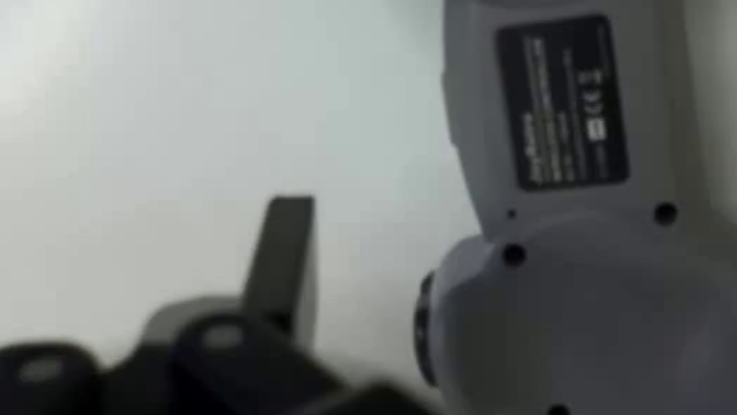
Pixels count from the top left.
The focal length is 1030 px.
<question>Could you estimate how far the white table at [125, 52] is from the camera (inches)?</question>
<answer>9.2 inches</answer>
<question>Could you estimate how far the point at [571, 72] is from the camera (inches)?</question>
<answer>6.9 inches</answer>
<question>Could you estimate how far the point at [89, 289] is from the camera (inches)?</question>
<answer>10.1 inches</answer>
